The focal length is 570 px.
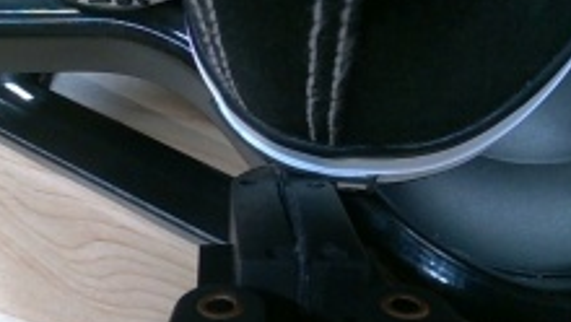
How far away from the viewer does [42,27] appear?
0.143 m

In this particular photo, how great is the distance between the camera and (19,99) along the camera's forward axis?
9.42 inches

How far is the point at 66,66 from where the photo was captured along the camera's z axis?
152 mm

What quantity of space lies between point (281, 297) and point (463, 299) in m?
0.053

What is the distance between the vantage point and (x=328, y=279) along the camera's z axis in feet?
0.255

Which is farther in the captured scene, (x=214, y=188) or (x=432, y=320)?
(x=214, y=188)

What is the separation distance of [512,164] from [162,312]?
14.2 centimetres

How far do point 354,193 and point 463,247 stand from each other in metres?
0.036

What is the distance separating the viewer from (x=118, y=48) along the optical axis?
143 millimetres

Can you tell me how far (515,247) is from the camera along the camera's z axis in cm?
13.3

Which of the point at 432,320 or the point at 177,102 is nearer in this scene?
the point at 432,320

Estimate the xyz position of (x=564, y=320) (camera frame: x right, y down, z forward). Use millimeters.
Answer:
(59, 34, 125)

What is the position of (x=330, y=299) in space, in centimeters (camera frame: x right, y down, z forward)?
(0.6, 1.9, 7.8)

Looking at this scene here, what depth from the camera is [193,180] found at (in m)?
0.233

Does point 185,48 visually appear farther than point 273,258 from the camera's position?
Yes

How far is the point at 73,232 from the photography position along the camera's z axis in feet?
0.749

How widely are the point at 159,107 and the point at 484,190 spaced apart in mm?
161
